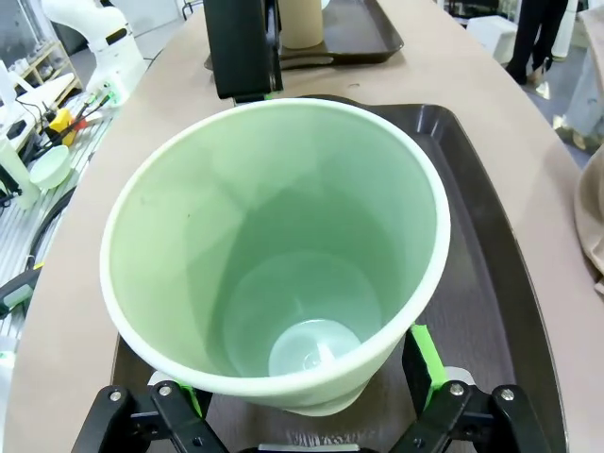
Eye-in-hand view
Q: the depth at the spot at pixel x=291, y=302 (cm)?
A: Roughly 18.3 centimeters.
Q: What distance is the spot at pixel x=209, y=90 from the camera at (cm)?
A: Looks like 44.4 centimeters.
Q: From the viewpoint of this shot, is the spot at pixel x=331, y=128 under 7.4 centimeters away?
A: no
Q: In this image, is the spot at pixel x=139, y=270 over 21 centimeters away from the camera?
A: no
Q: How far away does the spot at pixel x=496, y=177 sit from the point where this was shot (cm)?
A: The spot at pixel x=496, y=177 sits about 28.7 centimeters away.
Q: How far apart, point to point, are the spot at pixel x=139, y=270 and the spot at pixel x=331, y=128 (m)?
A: My estimate is 0.081 meters.
